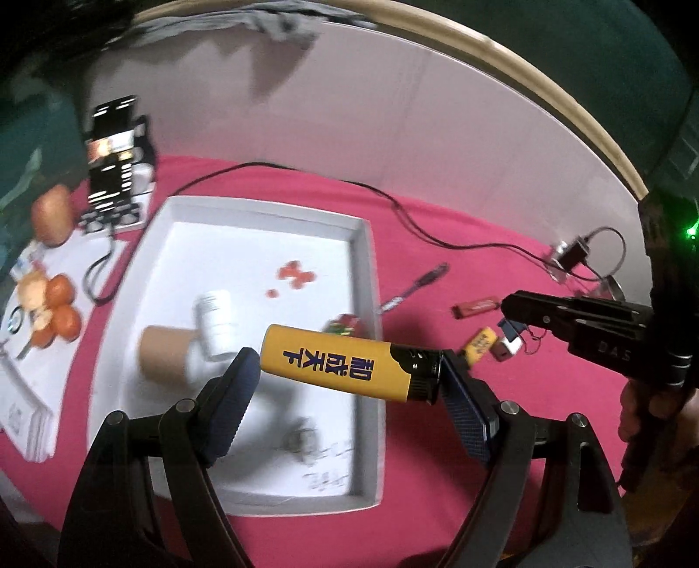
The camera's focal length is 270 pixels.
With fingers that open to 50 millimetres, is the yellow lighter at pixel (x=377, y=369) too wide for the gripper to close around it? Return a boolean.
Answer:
False
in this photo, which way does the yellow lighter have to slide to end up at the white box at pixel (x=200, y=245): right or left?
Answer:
left
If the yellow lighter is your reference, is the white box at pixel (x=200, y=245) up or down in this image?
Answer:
up
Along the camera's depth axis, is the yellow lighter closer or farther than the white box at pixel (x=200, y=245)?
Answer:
closer
